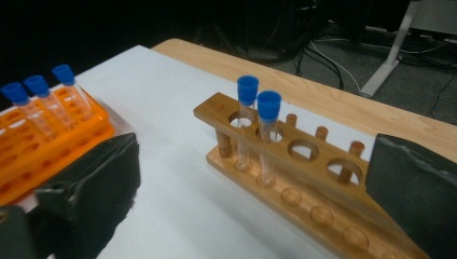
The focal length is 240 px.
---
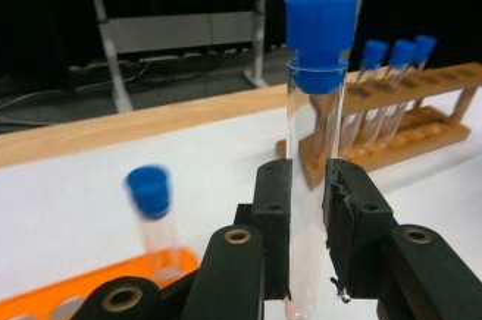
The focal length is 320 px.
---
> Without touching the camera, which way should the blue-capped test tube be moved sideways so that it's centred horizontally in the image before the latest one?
right
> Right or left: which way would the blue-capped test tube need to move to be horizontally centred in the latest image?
left
